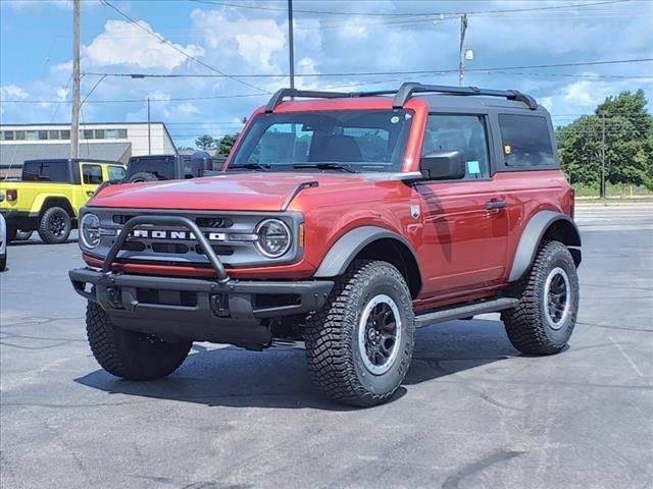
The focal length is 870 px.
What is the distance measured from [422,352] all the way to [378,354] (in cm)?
182

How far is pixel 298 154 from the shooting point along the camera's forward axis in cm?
654

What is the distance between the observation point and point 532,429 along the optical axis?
16.3 feet

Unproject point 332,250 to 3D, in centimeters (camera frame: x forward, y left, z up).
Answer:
(511, -3, -3)

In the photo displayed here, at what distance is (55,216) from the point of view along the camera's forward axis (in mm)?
20922

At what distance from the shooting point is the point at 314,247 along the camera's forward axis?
16.4ft

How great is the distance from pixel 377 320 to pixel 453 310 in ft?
3.26

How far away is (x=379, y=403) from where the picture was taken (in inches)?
216

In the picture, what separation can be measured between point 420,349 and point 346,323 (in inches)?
92.5

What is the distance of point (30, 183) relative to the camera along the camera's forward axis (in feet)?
66.7

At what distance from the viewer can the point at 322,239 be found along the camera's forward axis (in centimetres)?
505

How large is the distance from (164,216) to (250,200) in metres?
0.53

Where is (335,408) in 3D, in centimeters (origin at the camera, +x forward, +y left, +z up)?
(546, -5, -103)

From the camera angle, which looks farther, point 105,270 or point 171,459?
point 105,270

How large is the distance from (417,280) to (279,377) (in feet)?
4.21

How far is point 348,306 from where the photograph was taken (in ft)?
17.0

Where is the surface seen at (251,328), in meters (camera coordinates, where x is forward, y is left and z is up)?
(5.06, 0.44, -0.49)

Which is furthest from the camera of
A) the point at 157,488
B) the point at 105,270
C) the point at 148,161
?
the point at 148,161

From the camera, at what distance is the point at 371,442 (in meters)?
4.73

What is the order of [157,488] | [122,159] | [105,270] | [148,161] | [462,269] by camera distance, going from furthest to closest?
[122,159] > [148,161] > [462,269] > [105,270] > [157,488]

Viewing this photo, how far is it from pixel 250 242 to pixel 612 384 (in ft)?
9.28

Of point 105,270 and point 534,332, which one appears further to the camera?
point 534,332

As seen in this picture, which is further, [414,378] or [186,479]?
[414,378]
